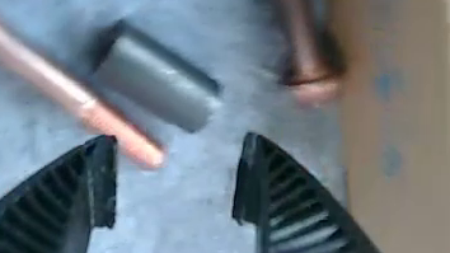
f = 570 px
Q: Camera-to-grey sleeve at pixel 156,76 range?
1: 25.9 cm
2: 14.8 cm
A: 2: 14.8 cm
Q: Width across the grey sleeve at pixel 156,76, please.
1: 3.1 cm
2: 1.7 cm
3: 5.4 cm
A: 2: 1.7 cm
Q: What would a ruler say the grey sleeve at pixel 156,76 is, lengthwise?
1: 2.1 cm
2: 5.7 cm
3: 3.5 cm
A: 3: 3.5 cm
